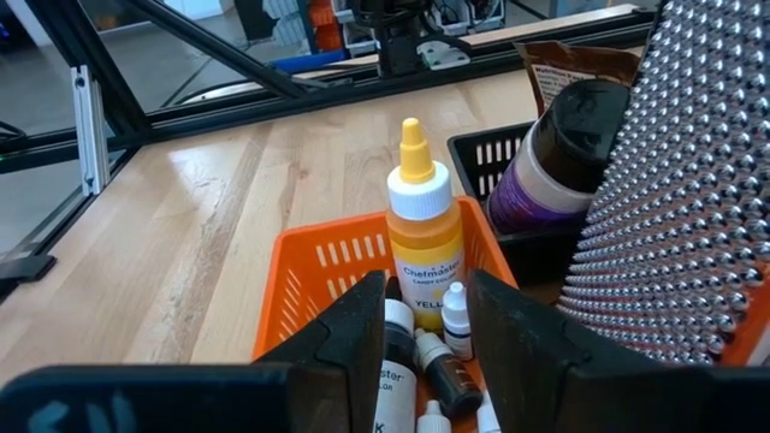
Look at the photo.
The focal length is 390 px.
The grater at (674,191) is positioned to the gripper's right.
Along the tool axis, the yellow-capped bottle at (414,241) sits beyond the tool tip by 6 cm.
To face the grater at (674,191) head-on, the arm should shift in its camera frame up.
